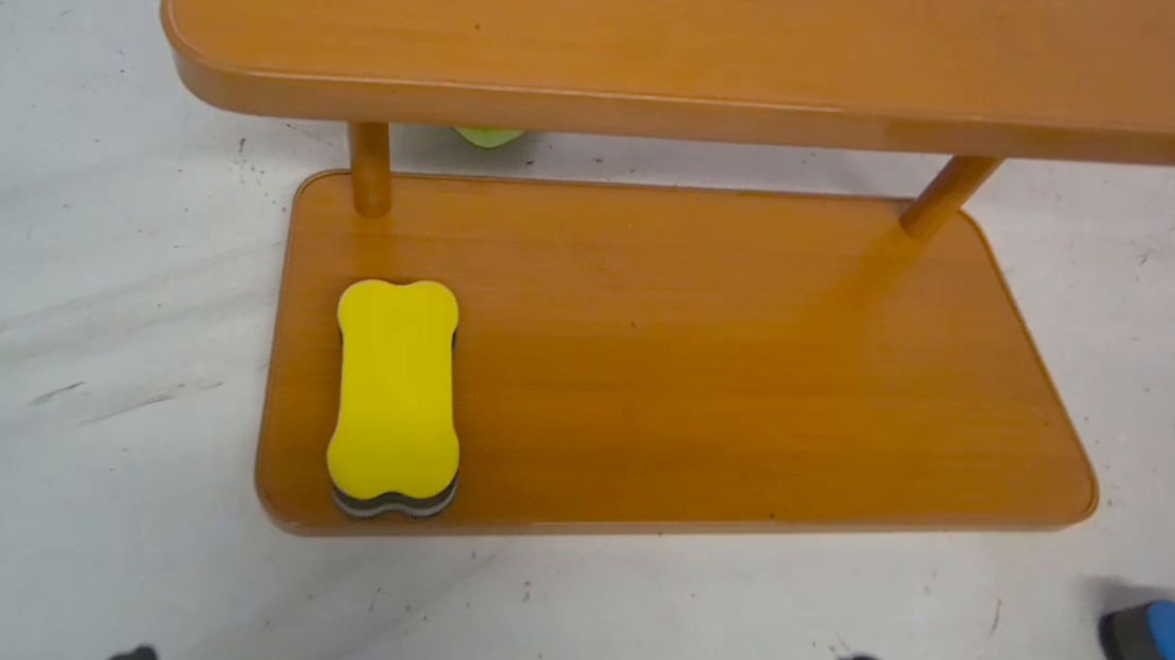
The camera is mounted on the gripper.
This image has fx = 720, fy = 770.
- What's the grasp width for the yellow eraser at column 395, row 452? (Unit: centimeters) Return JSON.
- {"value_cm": 3.4}
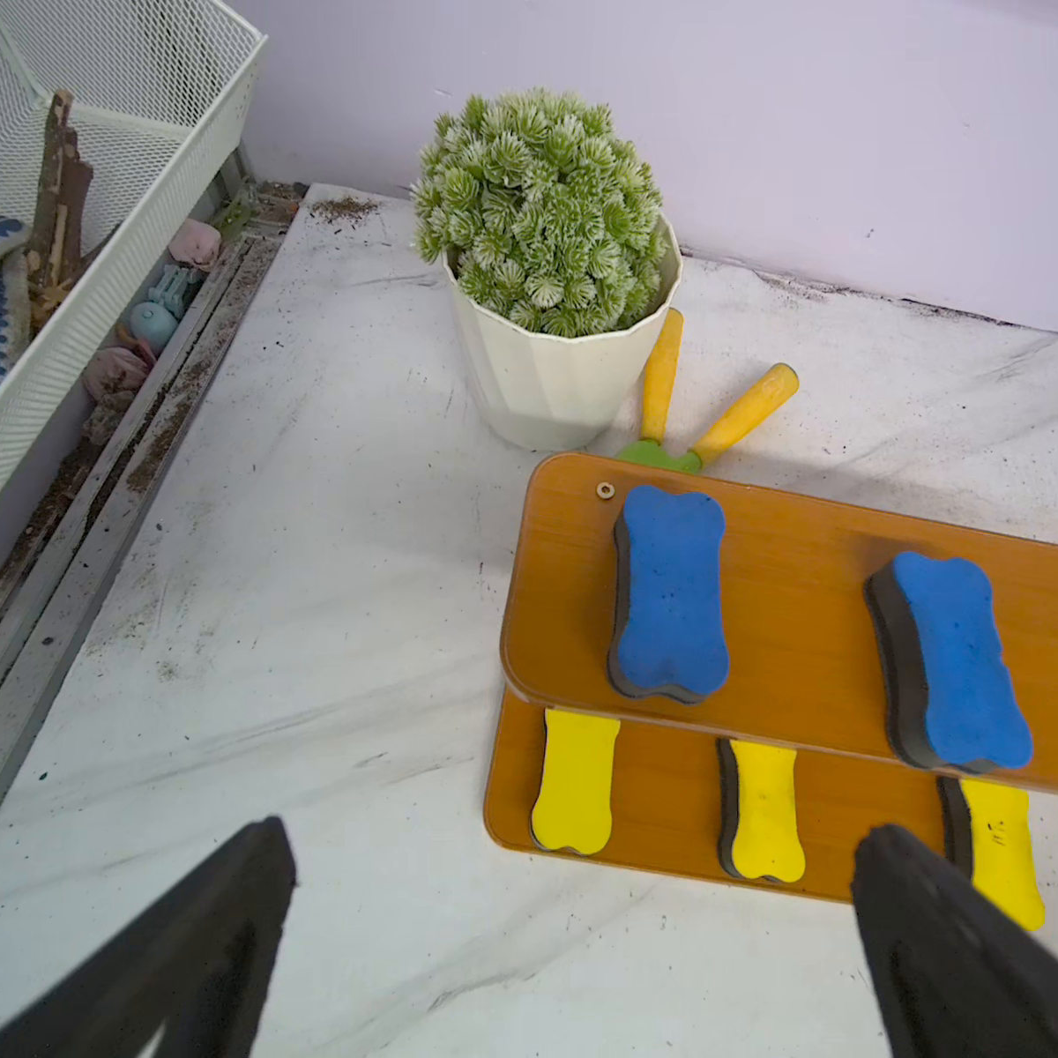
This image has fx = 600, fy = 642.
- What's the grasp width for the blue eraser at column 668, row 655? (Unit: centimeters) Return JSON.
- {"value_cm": 3.5}
